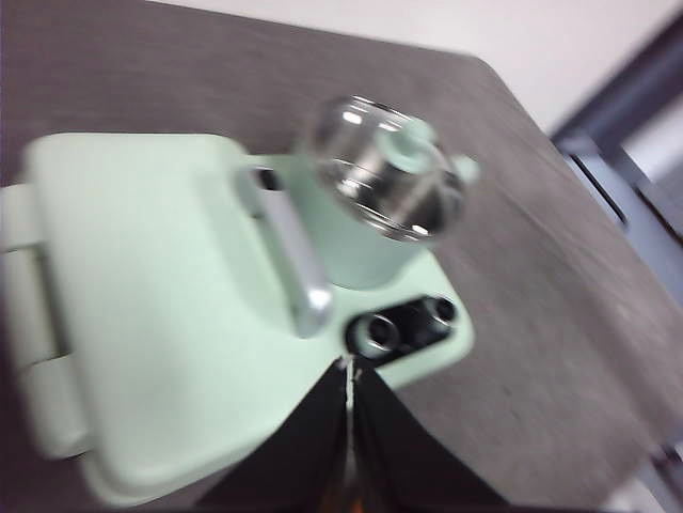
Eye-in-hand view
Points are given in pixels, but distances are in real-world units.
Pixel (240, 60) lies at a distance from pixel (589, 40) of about 97.0 cm.
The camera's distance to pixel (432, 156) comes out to 45.3 cm.
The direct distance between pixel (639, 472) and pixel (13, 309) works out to 64.7 cm.
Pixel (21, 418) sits 32.1 cm from the camera.
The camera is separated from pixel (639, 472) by 56.8 cm.
